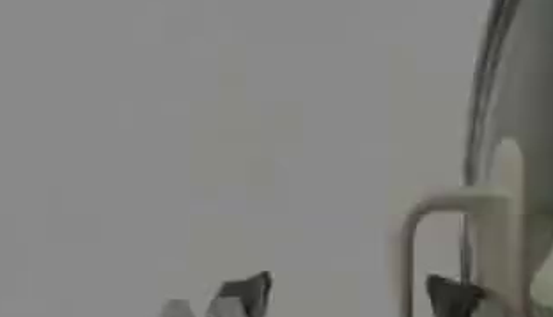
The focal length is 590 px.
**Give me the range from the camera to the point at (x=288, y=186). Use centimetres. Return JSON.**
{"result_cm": 52.7}

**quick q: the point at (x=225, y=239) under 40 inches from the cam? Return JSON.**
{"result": true}

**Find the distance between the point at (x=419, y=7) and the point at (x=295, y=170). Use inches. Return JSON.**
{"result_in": 7.2}

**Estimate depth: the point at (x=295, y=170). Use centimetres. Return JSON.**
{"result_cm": 52.5}

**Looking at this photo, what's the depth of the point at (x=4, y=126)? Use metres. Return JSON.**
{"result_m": 0.533}

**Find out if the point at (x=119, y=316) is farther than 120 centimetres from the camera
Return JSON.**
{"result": false}

